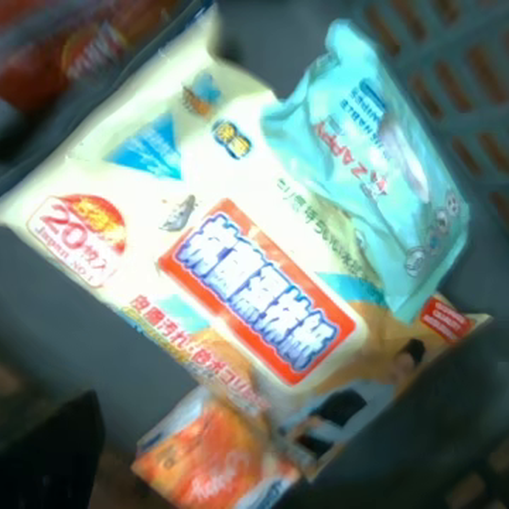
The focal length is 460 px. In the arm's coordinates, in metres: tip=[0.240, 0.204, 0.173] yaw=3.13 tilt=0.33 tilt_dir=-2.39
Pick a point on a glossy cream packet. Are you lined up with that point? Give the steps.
Glossy cream packet: at (233, 303)
Going straight down, the gripper lands at: (253, 271)
Offset right in the picture ≈ -0.009 m
Offset up in the picture ≈ -0.014 m
Picture right, in the arm's axes = (cos(yaw), sin(yaw)) = (cos(3.13), sin(3.13)) = (-1.000, 0.012)
Picture up, in the arm's axes = (-sin(yaw), cos(yaw)) = (-0.012, -1.000)
Move = offset right × picture right + offset up × picture up = -0.009 × (-1.000, 0.012) + (-0.014) × (-0.012, -1.000) = (0.009, 0.014) m
Goal = tip + move = (0.240, 0.204) + (0.009, 0.014) = (0.249, 0.218) m
Distance to move = √(0.009² + 0.014²) = 0.017 m
Lined up (within 0.02 m)? 0.017 < 0.02, so yes
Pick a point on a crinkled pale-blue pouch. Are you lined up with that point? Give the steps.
Crinkled pale-blue pouch: at (366, 170)
Going straight down, the gripper lands at: (253, 271)
Offset right in the picture ≈ 0.052 m
Offset up in the picture ≈ 0.045 m
Picture right, in the arm's axes = (cos(yaw), sin(yaw)) = (cos(3.13), sin(3.13)) = (-1.000, 0.012)
Picture up, in the arm's axes = (-sin(yaw), cos(yaw)) = (-0.012, -1.000)
Move = offset right × picture right + offset up × picture up = 0.052 × (-1.000, 0.012) + 0.045 × (-0.012, -1.000) = (-0.053, -0.044) m
Goal = tip + move = (0.240, 0.204) + (-0.053, -0.044) = (0.187, 0.160) m
Distance to move = √((-0.053)² + (-0.044)²) = 0.069 m
Lined up (within 0.02 m)? 0.069 ≥ 0.02, so no
